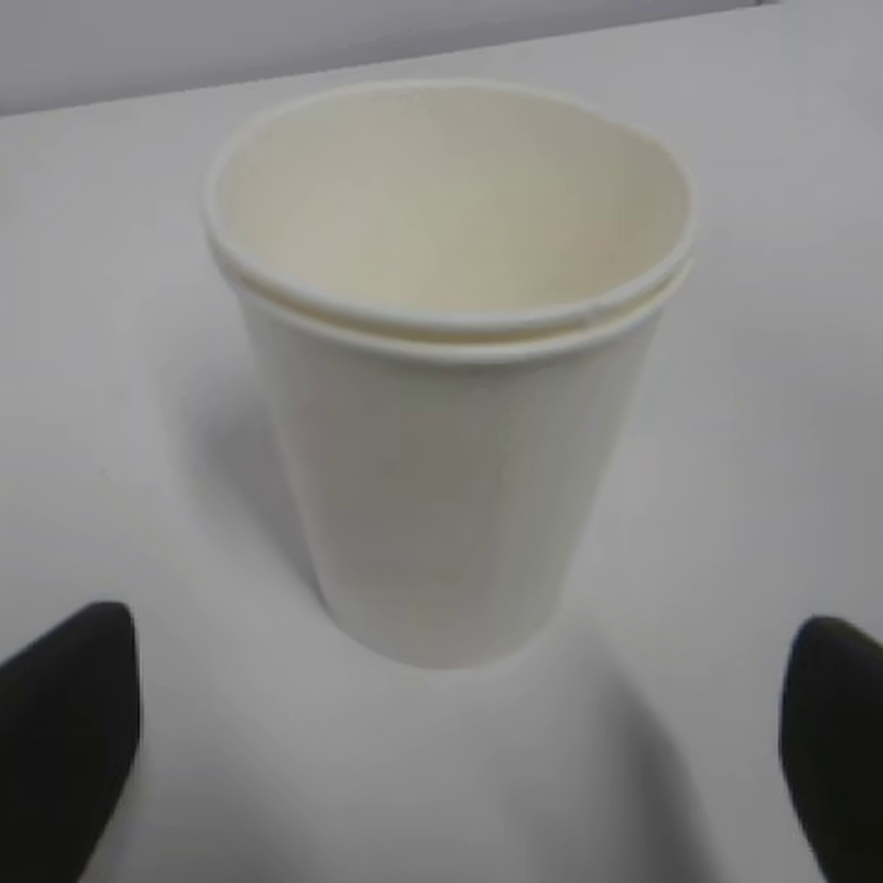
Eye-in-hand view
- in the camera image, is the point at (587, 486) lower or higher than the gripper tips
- higher
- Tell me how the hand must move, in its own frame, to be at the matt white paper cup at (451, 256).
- left 0.3 cm, up 3.9 cm, forward 6.8 cm
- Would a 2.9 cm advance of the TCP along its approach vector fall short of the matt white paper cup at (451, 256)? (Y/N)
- Y
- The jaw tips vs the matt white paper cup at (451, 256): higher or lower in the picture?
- lower
